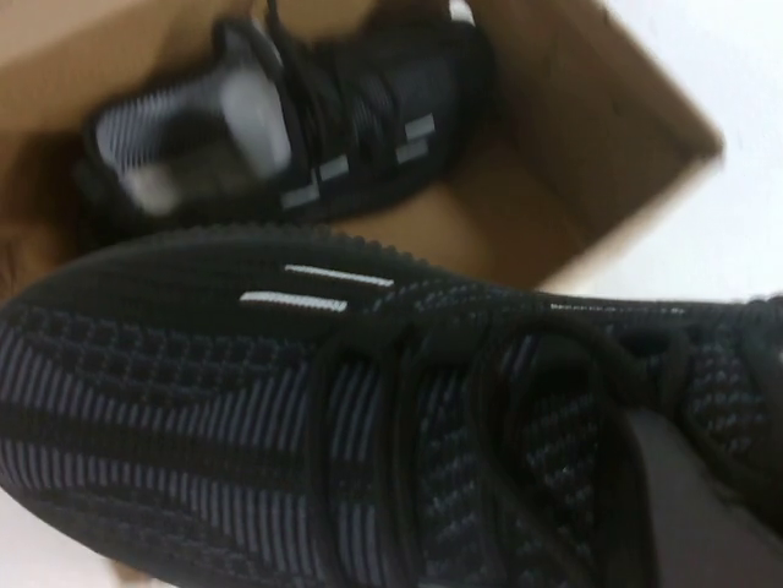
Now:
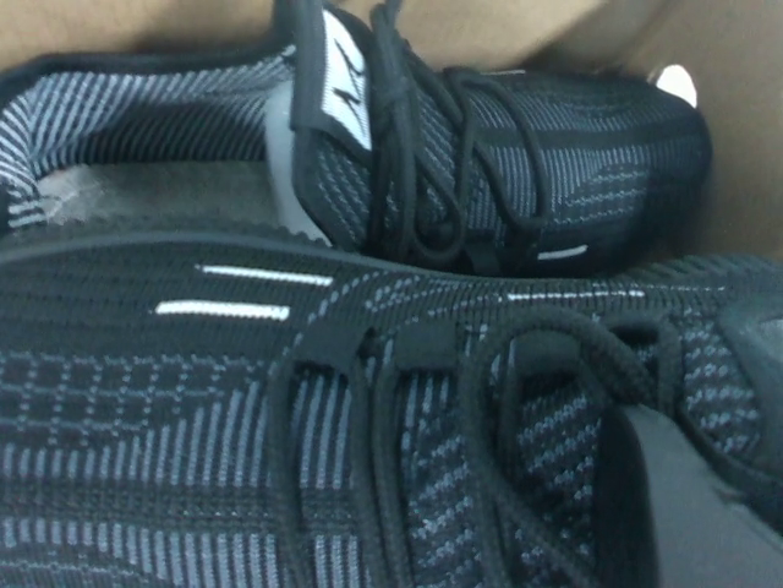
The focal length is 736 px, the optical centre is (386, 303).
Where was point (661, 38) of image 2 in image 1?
out of view
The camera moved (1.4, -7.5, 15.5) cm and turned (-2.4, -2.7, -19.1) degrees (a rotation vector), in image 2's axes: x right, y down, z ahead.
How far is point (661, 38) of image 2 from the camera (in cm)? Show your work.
In image 1: out of view, so can't triangulate
Depth by eye ≈ 29.8 cm
